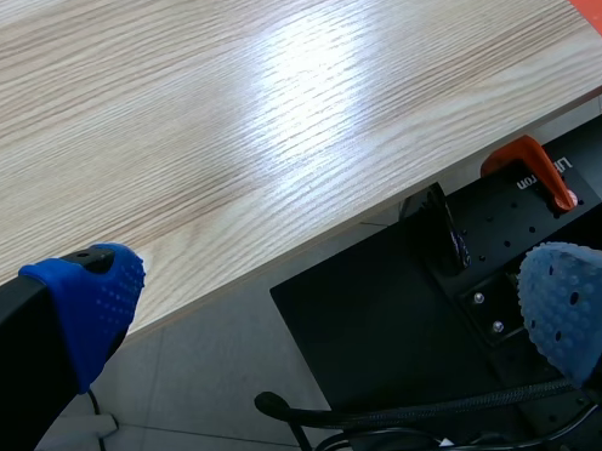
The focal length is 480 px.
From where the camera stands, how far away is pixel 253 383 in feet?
2.879

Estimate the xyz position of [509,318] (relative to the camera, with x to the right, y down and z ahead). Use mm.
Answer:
(190, 85, 432)

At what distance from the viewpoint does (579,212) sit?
18.50 inches

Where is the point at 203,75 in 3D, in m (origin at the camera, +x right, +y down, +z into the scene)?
(-0.054, -0.084, 0.269)

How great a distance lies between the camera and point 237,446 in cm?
84.2

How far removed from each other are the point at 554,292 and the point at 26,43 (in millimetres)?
303

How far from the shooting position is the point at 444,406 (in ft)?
1.260

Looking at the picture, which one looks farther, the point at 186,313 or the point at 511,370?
the point at 511,370

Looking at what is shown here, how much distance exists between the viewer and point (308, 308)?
458 millimetres

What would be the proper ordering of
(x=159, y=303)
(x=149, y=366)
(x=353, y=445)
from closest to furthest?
(x=159, y=303)
(x=353, y=445)
(x=149, y=366)

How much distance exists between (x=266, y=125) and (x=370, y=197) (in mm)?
68

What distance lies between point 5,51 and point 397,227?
0.351 metres

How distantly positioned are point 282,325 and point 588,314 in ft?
2.776

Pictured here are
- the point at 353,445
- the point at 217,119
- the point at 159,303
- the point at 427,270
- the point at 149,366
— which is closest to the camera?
the point at 159,303

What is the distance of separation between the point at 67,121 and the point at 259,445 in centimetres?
74.1

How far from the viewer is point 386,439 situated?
1.323 feet

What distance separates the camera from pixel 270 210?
0.242 metres

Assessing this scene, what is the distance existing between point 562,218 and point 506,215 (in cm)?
5.5

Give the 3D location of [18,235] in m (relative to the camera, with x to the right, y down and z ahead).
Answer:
(-0.143, 0.005, 0.238)

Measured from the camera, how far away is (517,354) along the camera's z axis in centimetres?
42.9

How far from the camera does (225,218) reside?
24.0cm

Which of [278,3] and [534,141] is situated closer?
[278,3]

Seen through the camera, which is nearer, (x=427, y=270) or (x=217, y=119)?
(x=217, y=119)
